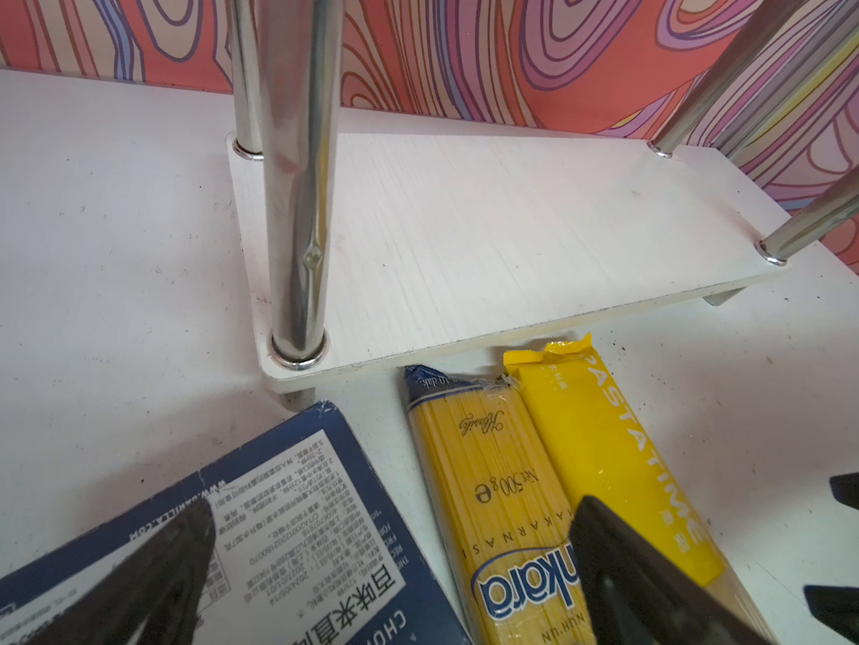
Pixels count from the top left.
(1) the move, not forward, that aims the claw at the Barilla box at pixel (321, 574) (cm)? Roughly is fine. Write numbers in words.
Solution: left by three centimetres, down by five centimetres
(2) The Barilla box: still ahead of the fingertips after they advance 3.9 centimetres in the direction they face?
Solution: no
